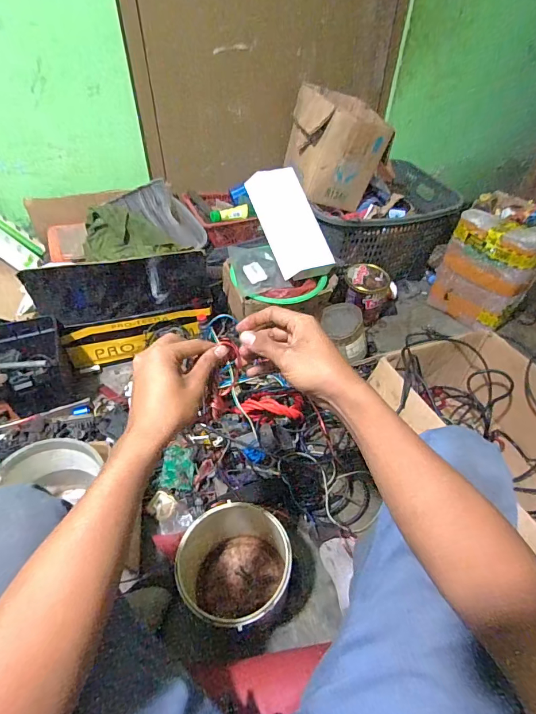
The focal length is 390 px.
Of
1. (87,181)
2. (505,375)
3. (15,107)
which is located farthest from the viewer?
(87,181)

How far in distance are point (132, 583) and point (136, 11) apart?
1.267 m

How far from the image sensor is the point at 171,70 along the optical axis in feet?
3.515

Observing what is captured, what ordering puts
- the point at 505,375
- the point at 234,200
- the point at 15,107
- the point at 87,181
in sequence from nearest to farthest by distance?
the point at 505,375 → the point at 15,107 → the point at 87,181 → the point at 234,200

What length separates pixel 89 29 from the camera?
942 mm

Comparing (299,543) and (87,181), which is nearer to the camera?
(299,543)

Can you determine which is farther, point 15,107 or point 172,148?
point 172,148

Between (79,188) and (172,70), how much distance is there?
0.408 metres

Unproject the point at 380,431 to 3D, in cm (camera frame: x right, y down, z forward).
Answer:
(10.8, 7.1, 36.1)

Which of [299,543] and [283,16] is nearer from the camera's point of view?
[299,543]

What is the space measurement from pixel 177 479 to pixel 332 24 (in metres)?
1.295

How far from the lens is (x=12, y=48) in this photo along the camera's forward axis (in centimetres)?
93.1

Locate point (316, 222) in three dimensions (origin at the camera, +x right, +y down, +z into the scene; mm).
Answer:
(139, -369, 1071)

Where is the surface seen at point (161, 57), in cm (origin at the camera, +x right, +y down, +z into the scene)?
(-26.8, -77.0, 104.4)

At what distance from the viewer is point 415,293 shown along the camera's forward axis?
137.5 centimetres

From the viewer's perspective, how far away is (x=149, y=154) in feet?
3.810

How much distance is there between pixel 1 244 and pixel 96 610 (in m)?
1.044

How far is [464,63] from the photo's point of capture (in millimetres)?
1360

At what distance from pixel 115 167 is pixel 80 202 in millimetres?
147

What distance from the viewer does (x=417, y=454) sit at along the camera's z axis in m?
0.347

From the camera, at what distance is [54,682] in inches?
10.39

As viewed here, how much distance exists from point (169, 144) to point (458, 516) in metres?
1.221

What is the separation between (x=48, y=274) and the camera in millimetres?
942
